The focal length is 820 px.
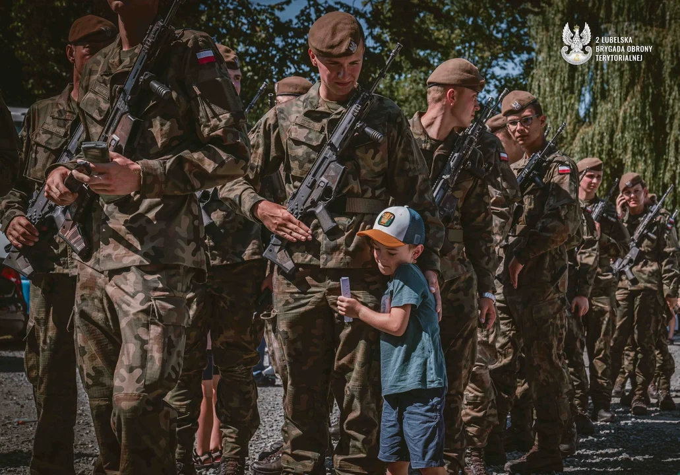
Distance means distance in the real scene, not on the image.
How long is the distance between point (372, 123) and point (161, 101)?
3.83 feet

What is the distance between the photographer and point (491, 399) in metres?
5.60

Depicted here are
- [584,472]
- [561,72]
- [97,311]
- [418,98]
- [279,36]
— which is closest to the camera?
[97,311]

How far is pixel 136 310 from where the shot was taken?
3023 mm

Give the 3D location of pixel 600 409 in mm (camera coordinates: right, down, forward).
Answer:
(2782, 1835, 8734)

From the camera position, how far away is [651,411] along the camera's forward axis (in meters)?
9.55

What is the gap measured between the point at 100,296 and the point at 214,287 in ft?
6.63

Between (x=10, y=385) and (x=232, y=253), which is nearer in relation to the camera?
(x=232, y=253)

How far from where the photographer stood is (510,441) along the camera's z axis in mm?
6816

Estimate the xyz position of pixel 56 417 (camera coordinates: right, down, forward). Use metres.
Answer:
(-1.47, 0.93, 4.23)

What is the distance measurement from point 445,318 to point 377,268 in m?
1.06

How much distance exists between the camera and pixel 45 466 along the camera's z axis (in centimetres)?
418

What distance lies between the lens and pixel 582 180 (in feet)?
30.7

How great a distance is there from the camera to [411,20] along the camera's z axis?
14.1 meters

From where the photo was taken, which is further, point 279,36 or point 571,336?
point 279,36

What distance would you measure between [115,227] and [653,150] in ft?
61.8

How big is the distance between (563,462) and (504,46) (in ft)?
66.6

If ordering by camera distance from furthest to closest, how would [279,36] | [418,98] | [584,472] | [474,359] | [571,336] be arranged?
1. [418,98]
2. [279,36]
3. [571,336]
4. [584,472]
5. [474,359]

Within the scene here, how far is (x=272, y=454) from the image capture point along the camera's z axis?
19.1 feet

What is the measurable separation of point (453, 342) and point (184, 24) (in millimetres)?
8652

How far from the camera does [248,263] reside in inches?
207

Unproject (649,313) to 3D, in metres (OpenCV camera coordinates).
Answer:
(4.04, 0.99, 10.67)

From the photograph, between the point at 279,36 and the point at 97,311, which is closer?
the point at 97,311
